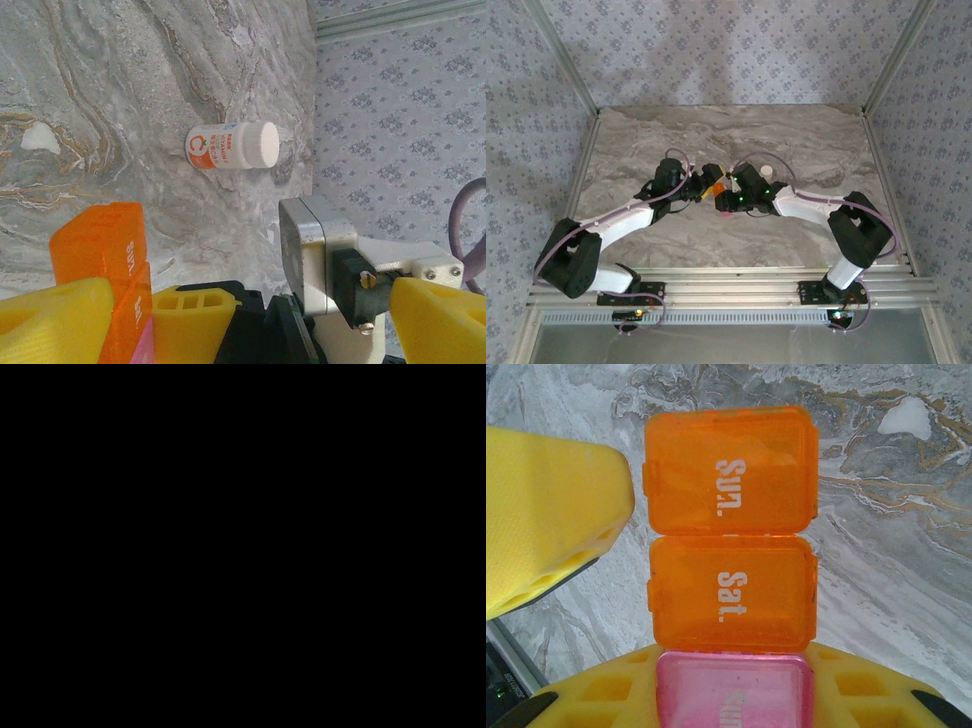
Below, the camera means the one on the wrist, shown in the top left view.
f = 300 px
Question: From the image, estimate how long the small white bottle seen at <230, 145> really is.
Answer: ~90 millimetres

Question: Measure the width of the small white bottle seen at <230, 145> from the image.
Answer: ~41 millimetres

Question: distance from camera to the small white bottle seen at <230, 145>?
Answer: ~264 millimetres

